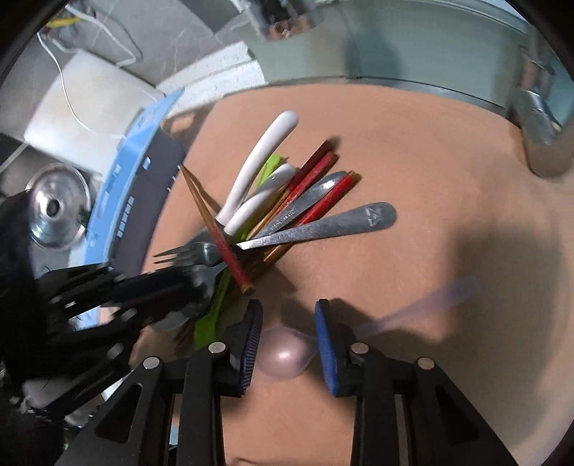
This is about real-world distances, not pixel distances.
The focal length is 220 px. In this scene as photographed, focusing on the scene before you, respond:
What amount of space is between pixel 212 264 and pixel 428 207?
0.145 metres

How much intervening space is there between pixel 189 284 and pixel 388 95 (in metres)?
0.214

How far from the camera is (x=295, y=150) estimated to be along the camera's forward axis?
0.168 meters

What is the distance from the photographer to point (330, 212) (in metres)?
0.141

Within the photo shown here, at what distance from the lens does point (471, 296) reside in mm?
91

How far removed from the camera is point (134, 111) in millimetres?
396

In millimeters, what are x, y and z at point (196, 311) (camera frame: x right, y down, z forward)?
(-67, 47, 147)

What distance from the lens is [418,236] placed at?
0.371 ft

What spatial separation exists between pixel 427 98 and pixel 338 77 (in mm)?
121

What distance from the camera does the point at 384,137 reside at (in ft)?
0.440

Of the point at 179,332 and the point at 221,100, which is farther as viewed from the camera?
the point at 221,100

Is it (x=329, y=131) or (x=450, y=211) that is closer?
(x=450, y=211)

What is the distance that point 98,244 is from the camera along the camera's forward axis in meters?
0.294

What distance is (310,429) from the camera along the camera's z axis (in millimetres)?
116

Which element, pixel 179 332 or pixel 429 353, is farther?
pixel 179 332

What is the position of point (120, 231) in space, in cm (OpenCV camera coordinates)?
(-19.7, -2.0, 20.7)

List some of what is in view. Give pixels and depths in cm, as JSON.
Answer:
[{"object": "pale lilac spoon", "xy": [282, 353], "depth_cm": 12.1}]

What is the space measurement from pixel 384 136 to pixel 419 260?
0.091m
